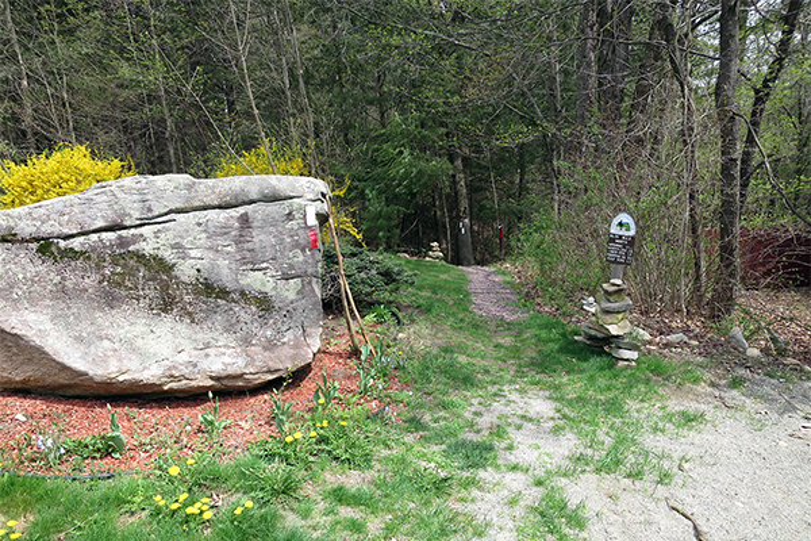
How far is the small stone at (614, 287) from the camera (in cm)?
499.8
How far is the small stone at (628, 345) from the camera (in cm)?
500.8
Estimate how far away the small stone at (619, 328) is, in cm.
497.7
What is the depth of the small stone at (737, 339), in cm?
540.8
